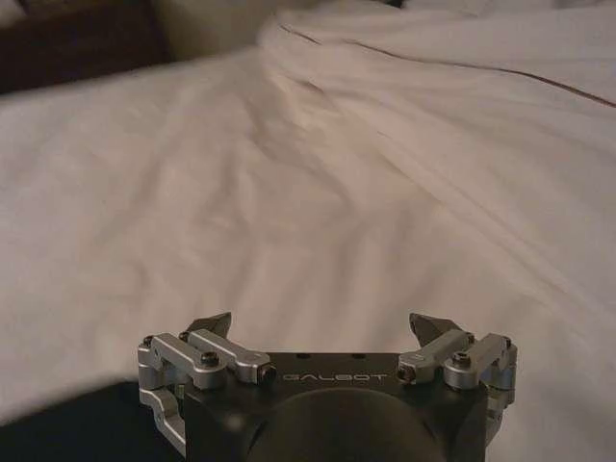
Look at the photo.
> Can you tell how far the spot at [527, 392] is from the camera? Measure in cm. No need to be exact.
about 24 cm
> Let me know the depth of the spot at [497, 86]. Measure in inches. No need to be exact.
about 16 in
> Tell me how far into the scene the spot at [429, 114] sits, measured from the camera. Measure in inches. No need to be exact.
about 16 in
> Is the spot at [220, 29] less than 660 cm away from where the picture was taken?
yes
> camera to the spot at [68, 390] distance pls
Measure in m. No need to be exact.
about 0.32 m
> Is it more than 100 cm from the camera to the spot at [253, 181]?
no
